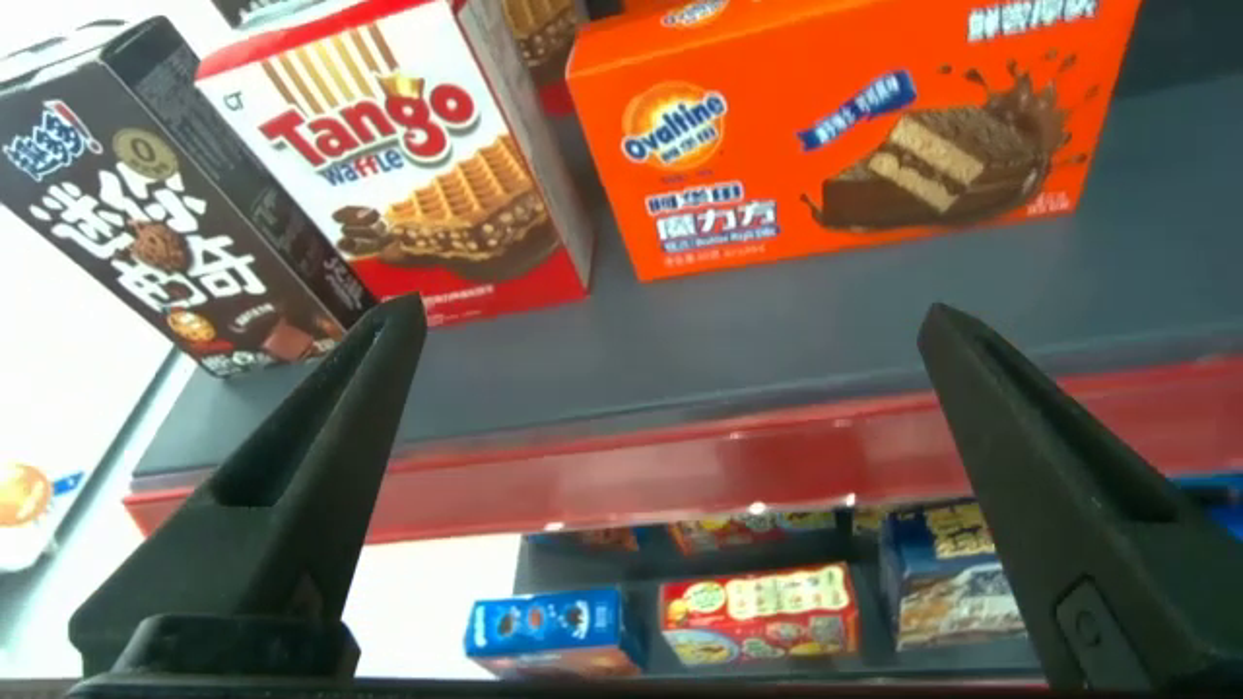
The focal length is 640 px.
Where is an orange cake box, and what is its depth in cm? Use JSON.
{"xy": [855, 129], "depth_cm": 21.7}
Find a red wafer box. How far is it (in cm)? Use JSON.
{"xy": [420, 166], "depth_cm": 23.2}
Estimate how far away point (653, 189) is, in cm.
24.4
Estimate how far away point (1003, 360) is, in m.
0.105
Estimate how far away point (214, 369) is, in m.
0.316
